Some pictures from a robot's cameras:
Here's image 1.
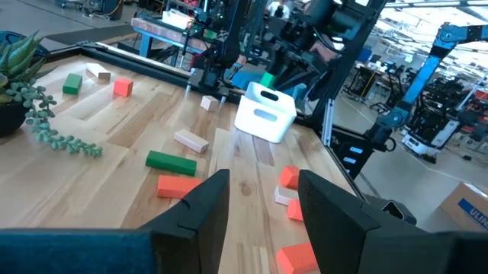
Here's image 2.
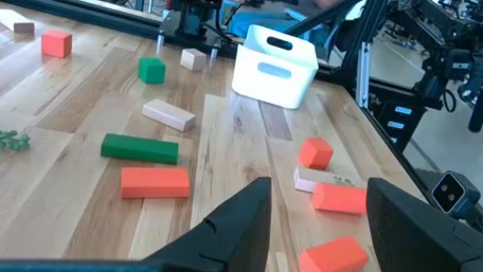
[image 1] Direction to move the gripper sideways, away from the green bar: right.
